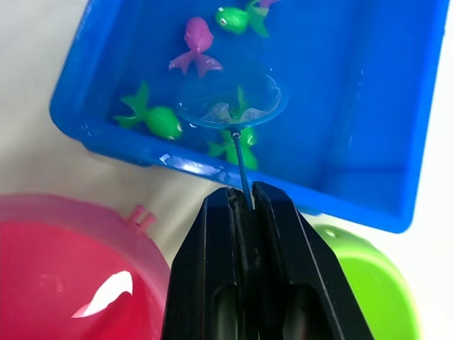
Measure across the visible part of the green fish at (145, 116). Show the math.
Actual size ~ 3.7 cm
Edges: (126, 96), (165, 138)
Size in the image = sqrt((165 - 126)**2 + (138 - 96)**2) = 57 px
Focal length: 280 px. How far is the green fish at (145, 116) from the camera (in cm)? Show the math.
Depth = focal length * actual size / size in the image = 280 * 3.7 / 57 = 18.2 cm
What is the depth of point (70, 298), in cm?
17.0
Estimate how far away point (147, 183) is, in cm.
18.8
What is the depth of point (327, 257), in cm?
6.1
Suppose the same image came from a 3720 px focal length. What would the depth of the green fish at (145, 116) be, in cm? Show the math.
Depth = focal length * actual size / size in the image = 3720 * 3.7 / 57 = 241.5 cm
